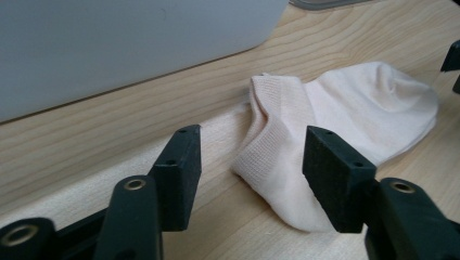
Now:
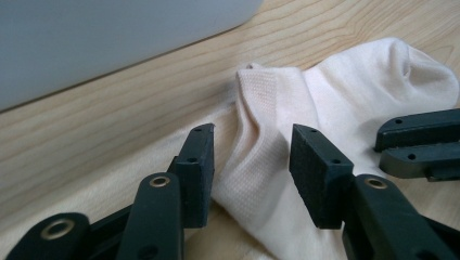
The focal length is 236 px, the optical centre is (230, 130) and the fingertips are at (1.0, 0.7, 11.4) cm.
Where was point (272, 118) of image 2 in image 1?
[278, 113]
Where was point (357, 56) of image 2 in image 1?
[349, 73]
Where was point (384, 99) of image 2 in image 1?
[374, 106]
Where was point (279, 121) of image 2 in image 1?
[283, 116]
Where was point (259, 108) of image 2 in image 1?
[268, 104]
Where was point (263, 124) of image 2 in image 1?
[270, 113]
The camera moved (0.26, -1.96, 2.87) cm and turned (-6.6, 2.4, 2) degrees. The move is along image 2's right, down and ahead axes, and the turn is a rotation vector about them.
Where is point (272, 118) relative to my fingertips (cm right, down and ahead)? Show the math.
In image 1: (278, 113)
Lens distortion: small
Without the rotation = (278, 113) rotated by (6.6, -2.4, -2) degrees = (267, 84)
Parallax in y = 84 - 118 = -34 px
Pixels from centre = 84 - 130 = -46 px
Depth = (focal length * move down - pixels from centre * move ahead) / parallax = (236 * (-1.96) - (-46) * 2.87) / (-34) = (-462.56 - (-132.02)) / (-34) = -330.54 / (-34) = 9.7 cm
Right of the camera = (x - centre x) * depth / focal length = (272 - 230) * 9.7 / 236 = 1.7 cm
Down from the camera = (y - centre y) * depth / focal length = (118 - 130) * 9.7 / 236 = -0.5 cm
From the fingertips = (right, down, depth) - fingertips = (1.7, -0.5, 9.7) - (1.0, 0.7, 11.4) = (0.7, -1.2, -1.7) cm
Would closing now pinch that exact spot? maybe
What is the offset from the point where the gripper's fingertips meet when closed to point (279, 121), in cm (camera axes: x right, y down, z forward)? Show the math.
In image 1: (283, 116)
Lens distortion: small
Without the rotation = (283, 116) rotated by (6.6, -2.4, -2) degrees = (272, 87)
Parallax in y = 87 - 121 = -34 px
Pixels from centre = 87 - 130 = -43 px
Depth = (focal length * move down - pixels from centre * move ahead) / parallax = (236 * (-1.96) - (-43) * 2.87) / (-34) = (-462.56 - (-123.41)) / (-34) = -339.15 / (-34) = 10.0 cm
Right of the camera = (x - centre x) * depth / focal length = (279 - 230) * 10.0 / 236 = 2.1 cm
Down from the camera = (y - centre y) * depth / focal length = (121 - 130) * 10.0 / 236 = -0.4 cm
From the fingertips = (right, down, depth) - fingertips = (2.1, -0.4, 10.0) - (1.0, 0.7, 11.4) = (1.1, -1.1, -1.4) cm
Would closing now pinch that exact spot? maybe
